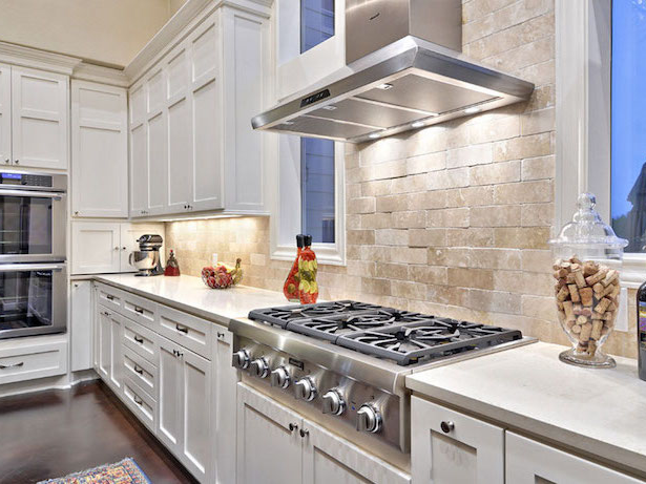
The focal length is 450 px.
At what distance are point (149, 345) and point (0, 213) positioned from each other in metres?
1.91

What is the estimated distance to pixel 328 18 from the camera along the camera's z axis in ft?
8.71

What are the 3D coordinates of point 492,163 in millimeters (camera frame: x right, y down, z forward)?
(622, -290, 1685)

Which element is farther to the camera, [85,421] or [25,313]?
[25,313]

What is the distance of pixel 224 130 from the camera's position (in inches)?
105

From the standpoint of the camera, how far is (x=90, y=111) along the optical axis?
3985 mm

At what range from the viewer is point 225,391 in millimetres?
1975

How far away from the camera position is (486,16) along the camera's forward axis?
1713 millimetres

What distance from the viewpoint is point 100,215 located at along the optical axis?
399cm

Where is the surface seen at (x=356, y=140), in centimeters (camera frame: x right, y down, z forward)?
(16, -50, 224)

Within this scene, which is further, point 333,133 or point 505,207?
point 333,133

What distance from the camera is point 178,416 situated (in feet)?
7.72

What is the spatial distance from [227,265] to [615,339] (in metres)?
2.54

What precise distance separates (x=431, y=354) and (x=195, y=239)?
2965 mm

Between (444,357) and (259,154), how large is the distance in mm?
1935

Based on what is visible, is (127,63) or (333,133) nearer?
(333,133)

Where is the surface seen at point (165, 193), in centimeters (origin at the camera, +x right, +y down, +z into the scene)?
(-120, -37, 342)

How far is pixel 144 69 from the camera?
3.73 m

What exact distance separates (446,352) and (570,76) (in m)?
0.96

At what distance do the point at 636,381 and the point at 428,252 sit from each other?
3.01 feet

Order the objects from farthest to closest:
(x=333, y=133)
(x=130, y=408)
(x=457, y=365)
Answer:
(x=130, y=408) > (x=333, y=133) > (x=457, y=365)

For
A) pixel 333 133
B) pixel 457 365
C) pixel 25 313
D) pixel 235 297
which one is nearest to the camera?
pixel 457 365

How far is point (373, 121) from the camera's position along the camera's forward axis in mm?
1902
